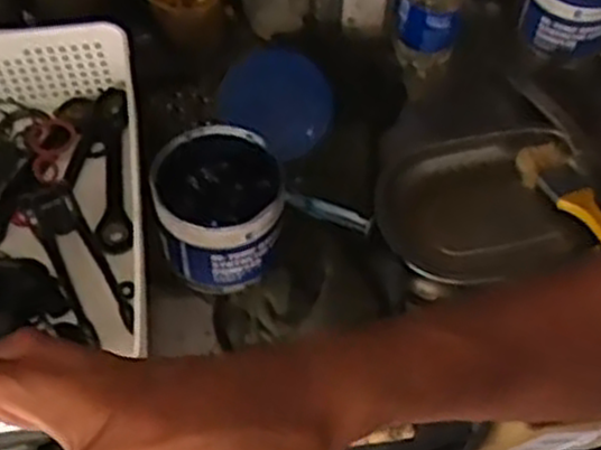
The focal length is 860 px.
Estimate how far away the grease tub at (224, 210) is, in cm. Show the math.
Edges: (215, 124), (215, 295)
Real size ~ 13.7 cm
Size in pixels = 295 - 124 = 171 px
Depth = focal length * real size / size in pixels = 860 * 13.7 / 171 = 68.9 cm
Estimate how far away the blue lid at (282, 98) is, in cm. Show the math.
Edges: (231, 67), (326, 135)
Real size ~ 10.8 cm
Size in pixels = sqrt((326 - 231)**2 + (135 - 67)**2) = 117 px
Depth = focal length * real size / size in pixels = 860 * 10.8 / 117 = 79.4 cm
